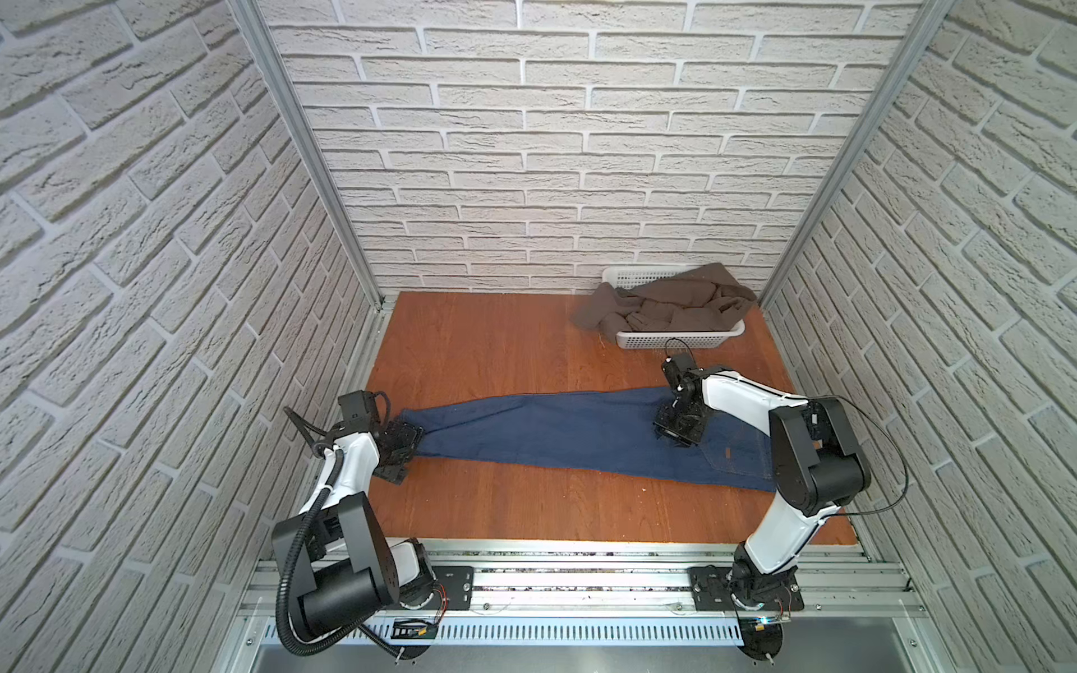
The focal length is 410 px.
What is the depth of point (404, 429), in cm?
80.5
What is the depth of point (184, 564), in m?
0.61
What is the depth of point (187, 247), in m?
0.61
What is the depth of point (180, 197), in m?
0.59
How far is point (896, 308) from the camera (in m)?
0.80
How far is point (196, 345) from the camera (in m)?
0.62
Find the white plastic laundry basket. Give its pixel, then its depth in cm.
(623, 277), 120.3 cm
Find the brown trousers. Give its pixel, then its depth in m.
(707, 295), 1.151 m
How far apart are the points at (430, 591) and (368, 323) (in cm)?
78.7
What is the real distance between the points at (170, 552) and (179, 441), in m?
0.16
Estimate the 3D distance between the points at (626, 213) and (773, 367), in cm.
57.6
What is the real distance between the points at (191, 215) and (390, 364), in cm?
54.6
